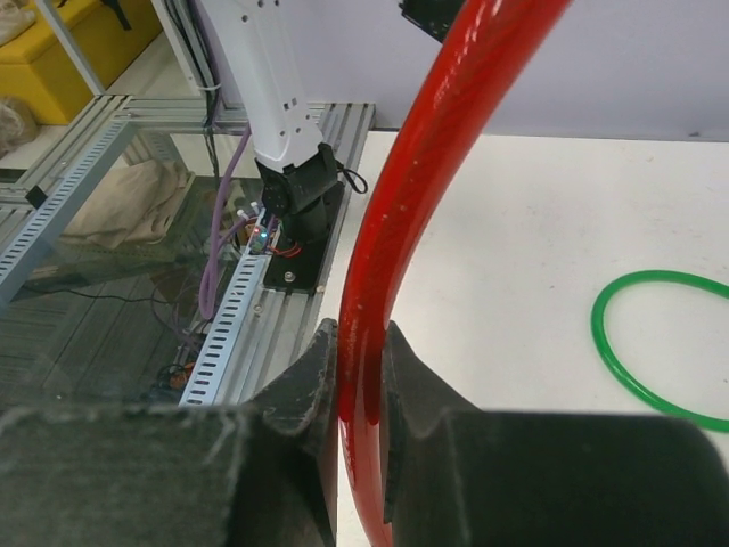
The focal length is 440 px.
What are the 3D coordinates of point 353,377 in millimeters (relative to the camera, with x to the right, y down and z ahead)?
(-3, 26, 115)

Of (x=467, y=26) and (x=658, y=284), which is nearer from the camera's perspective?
(x=467, y=26)

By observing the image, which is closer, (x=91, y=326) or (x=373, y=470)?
(x=373, y=470)

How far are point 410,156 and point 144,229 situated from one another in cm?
93.4

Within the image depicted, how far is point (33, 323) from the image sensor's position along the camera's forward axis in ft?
2.278

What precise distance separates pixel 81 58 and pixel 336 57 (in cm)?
188.2

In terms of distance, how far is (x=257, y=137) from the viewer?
0.459 meters

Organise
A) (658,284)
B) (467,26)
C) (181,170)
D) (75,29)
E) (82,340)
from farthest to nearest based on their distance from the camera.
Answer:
(75,29), (181,170), (82,340), (658,284), (467,26)

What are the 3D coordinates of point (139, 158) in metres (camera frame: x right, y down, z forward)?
(-0.516, -0.268, 1.002)

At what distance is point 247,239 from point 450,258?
28.3 cm

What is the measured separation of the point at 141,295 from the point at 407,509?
81.1cm

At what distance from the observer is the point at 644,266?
532 millimetres

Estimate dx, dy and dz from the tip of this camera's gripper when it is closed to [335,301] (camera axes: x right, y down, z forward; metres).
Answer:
(-0.036, 0.012, 0.390)

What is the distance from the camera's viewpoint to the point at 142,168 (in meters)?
0.982

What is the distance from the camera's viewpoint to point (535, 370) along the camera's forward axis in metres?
0.466

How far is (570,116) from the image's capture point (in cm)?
74.2

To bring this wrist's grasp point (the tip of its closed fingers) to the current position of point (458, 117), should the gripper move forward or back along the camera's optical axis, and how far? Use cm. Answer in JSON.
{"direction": "back", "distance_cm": 7.8}

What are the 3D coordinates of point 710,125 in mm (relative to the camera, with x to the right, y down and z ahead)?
(556, -243, 709)

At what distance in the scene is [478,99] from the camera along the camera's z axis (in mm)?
69

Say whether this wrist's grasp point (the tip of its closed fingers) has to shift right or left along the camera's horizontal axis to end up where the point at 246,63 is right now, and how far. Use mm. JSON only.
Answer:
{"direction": "left", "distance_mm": 105}

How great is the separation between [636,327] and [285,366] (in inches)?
15.41

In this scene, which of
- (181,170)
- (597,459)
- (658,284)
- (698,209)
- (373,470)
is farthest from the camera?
(181,170)

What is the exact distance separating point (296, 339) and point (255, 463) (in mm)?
485

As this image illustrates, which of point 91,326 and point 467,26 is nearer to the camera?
point 467,26

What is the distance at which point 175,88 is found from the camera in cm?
240.6

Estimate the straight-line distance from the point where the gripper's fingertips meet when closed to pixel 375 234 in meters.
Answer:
0.066

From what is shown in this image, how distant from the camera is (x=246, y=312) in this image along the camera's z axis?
546 mm
